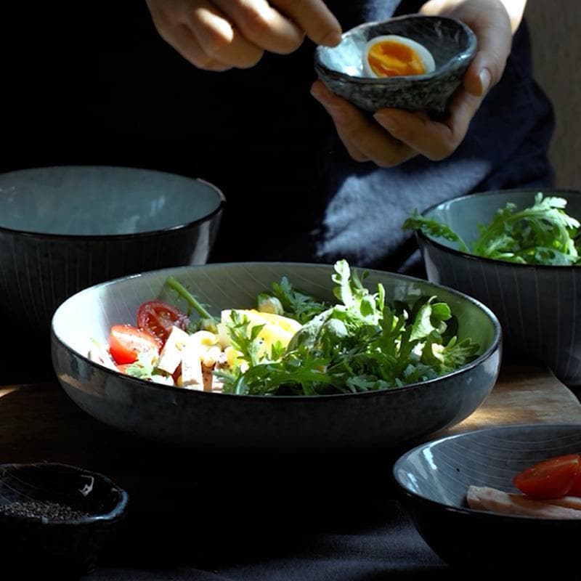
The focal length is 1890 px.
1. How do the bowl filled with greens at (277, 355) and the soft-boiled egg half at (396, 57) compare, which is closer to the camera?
The bowl filled with greens.
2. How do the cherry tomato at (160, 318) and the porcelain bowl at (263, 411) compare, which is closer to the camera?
The porcelain bowl.
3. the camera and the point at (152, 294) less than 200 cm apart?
Yes.
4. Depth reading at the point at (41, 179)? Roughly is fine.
~122 cm.
